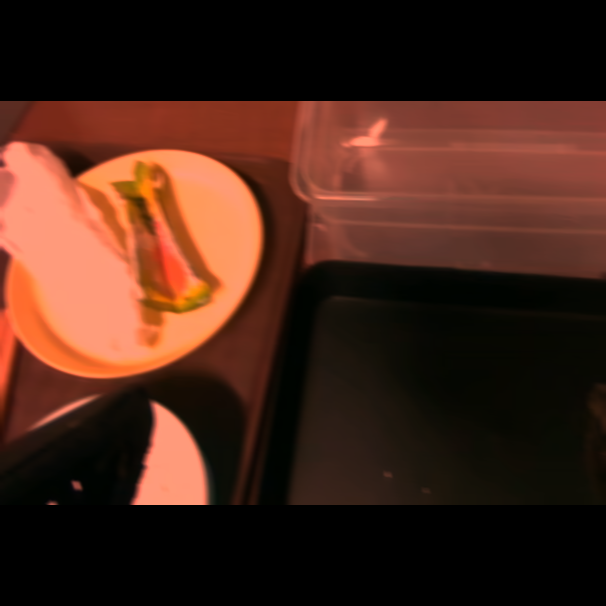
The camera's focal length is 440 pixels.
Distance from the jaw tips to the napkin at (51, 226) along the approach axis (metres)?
roughly 0.228 m
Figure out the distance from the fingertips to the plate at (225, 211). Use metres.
roughly 0.284 m
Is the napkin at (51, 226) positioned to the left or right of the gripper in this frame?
left
